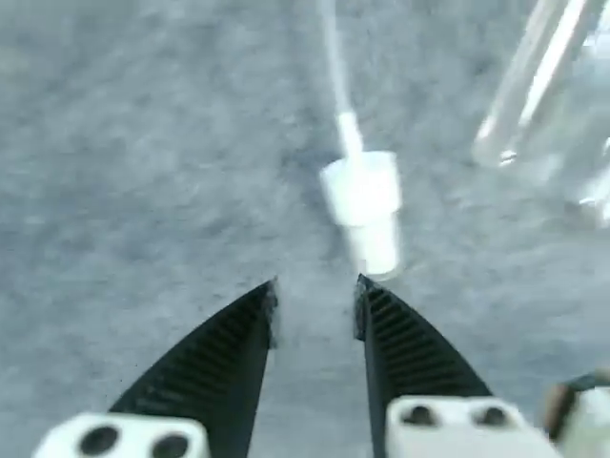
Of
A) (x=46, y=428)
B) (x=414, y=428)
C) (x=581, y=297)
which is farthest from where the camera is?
(x=46, y=428)

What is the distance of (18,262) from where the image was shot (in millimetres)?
163

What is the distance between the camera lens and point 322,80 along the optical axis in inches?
5.34

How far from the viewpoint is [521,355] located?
18.8 cm

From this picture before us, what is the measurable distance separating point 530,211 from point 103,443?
0.149 m

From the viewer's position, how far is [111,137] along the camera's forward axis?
5.63 inches

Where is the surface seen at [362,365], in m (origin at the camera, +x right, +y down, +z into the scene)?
(0.025, 0.060, 0.189)

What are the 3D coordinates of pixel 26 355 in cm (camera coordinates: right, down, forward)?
(-11.8, 5.3, 18.2)

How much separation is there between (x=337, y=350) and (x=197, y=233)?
0.257 feet

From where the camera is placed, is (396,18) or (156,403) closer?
(156,403)

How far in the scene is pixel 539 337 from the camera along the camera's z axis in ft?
0.602

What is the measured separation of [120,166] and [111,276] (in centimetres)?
4.5

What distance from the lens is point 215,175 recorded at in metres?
0.149

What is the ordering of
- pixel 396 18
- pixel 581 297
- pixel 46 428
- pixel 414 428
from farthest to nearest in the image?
1. pixel 46 428
2. pixel 581 297
3. pixel 396 18
4. pixel 414 428

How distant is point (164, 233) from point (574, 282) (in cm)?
16.0

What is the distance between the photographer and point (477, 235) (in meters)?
0.161

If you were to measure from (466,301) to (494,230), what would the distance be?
32 mm

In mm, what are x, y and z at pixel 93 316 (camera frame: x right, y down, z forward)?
(-85, 35, 174)

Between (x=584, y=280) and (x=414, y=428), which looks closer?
(x=414, y=428)

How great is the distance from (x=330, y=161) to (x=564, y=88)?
78 mm

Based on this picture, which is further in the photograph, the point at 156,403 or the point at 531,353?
the point at 531,353

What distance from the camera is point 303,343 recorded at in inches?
7.20

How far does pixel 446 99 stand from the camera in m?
0.139
